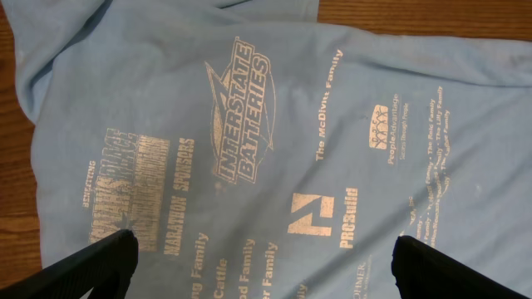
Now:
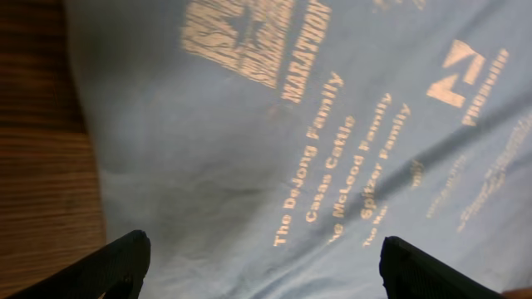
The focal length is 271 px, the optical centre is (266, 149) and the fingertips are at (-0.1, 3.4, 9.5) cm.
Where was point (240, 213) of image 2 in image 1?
out of view
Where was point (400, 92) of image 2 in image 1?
[261, 236]
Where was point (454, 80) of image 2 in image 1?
[311, 218]
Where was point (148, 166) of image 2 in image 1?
out of view
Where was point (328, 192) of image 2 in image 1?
out of view
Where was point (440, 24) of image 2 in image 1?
[275, 187]
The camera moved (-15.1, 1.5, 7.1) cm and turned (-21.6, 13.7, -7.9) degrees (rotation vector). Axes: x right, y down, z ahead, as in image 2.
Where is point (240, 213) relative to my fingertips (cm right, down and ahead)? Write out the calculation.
In image 1: out of view, so can't triangulate
Depth ≈ 16.2 cm
Right of the camera = (x - centre x) × depth / focal length = (240 - 266) × 16.2 / 271 = -1.6 cm
Down from the camera = (y - centre y) × depth / focal length = (213 - 149) × 16.2 / 271 = 3.8 cm
From the fingertips = (right, down, depth) - fingertips = (-1.6, 3.8, 16.2) - (-0.1, 3.4, 9.5) = (-1.5, 0.4, 6.7) cm
Between the fingers? no
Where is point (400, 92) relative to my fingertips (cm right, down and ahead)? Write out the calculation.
In image 1: (261, 236)
Lens distortion: small
Corrected for the turn = (261, 236) rotated by (21.6, -13.7, 7.9) degrees = (191, 126)
Shift in x = 191 - 400 = -209 px
Pixels from centre = 191 - 266 = -75 px
Depth = (focal length × move right - pixels from centre × move ahead) / shift = (271 × (-15.1) - (-75) × 7.1) / (-209) = (-4092.1 - (-532.5)) / (-209) = -3559.6 / (-209) = 17.0 cm
Right of the camera = (x - centre x) × depth / focal length = (400 - 266) × 17.0 / 271 = 8.4 cm
Down from the camera = (y - centre y) × depth / focal length = (92 - 149) × 17.0 / 271 = -3.6 cm
From the fingertips = (right, down, depth) - fingertips = (8.4, -3.6, 17.0) - (-0.1, 3.4, 9.5) = (8.5, -7.0, 7.5) cm
Between the fingers? no
